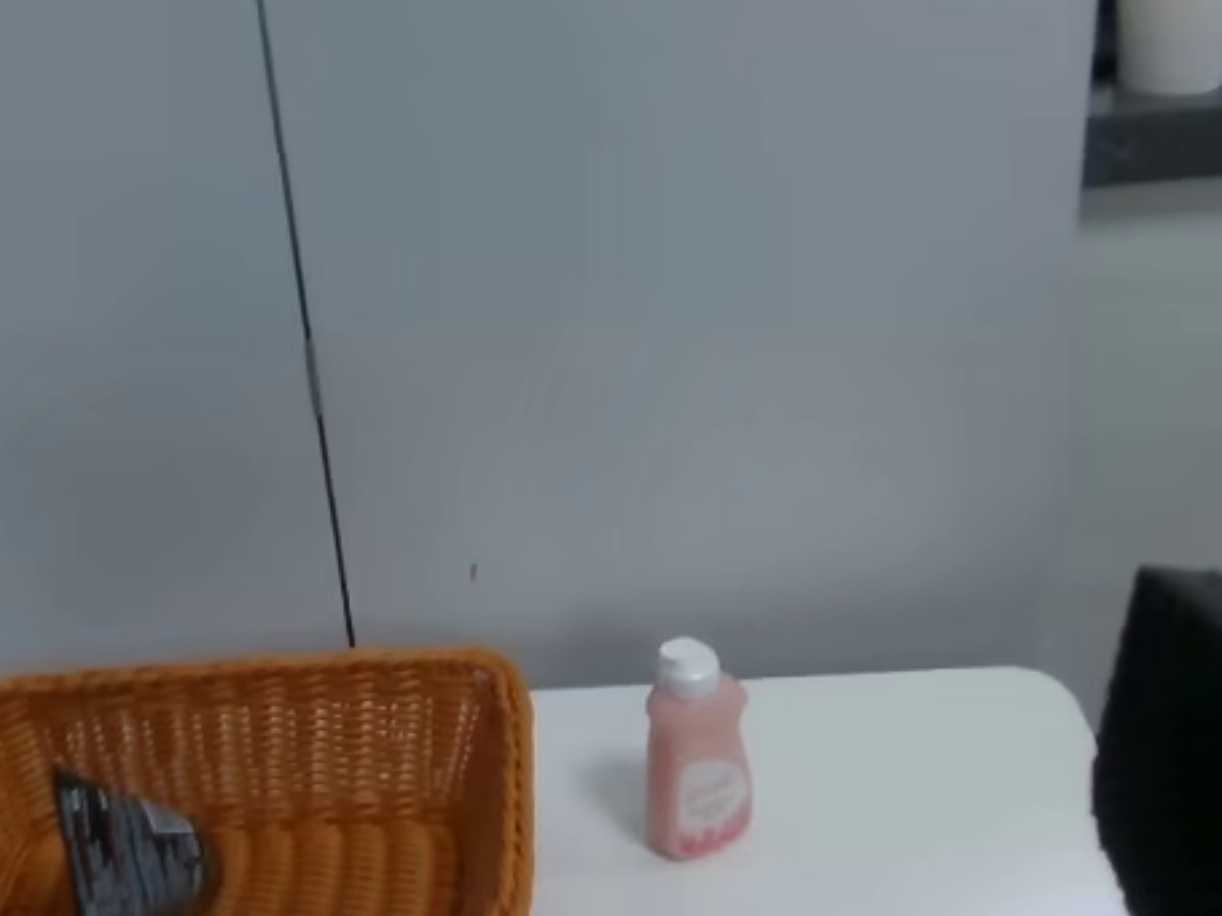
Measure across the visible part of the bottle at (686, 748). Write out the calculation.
Actual span ≈ 4.4 cm
Endpoints: (648, 748), (742, 748)
Apparent span = 742 - 648 = 94 px
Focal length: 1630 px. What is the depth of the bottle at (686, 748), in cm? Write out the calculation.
Depth = focal length * actual span / apparent span = 1630 * 4.4 / 94 = 76.3 cm
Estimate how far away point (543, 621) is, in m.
0.919
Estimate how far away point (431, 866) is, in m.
0.775
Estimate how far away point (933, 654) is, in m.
0.927
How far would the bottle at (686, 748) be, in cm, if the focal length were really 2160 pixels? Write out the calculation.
Depth = focal length * actual span / apparent span = 2160 * 4.4 / 94 = 101.1 cm
